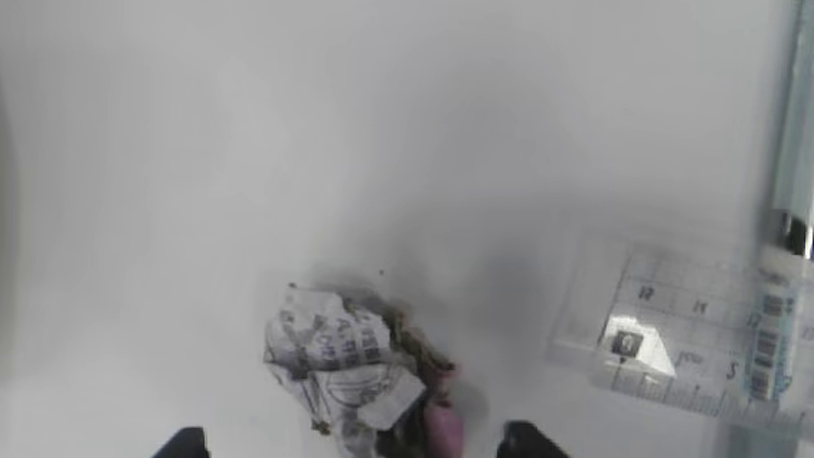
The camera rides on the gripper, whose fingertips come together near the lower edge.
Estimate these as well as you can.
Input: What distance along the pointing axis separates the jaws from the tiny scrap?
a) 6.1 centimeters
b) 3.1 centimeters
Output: b) 3.1 centimeters
